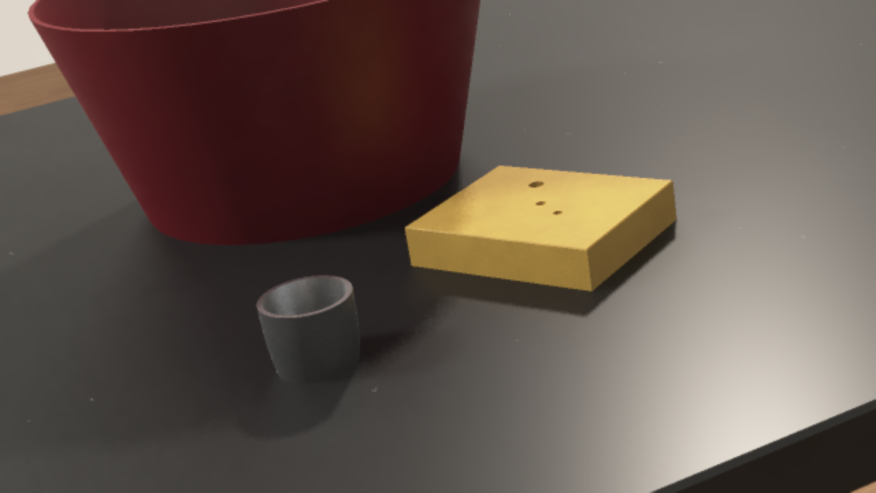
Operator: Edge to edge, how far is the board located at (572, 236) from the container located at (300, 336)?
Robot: 0.07 m.
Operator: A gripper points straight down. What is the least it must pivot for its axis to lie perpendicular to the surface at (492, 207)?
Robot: 0 deg.
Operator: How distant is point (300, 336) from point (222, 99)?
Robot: 0.14 m.
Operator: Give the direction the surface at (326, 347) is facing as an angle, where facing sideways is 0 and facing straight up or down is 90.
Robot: 4 deg.
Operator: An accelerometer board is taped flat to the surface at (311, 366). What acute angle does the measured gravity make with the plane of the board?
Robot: 7 deg.
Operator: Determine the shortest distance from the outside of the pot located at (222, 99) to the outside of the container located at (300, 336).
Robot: 0.10 m.
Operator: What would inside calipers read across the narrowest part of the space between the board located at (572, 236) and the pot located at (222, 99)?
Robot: 0.04 m.
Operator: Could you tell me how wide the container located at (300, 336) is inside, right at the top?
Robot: 0.03 m.
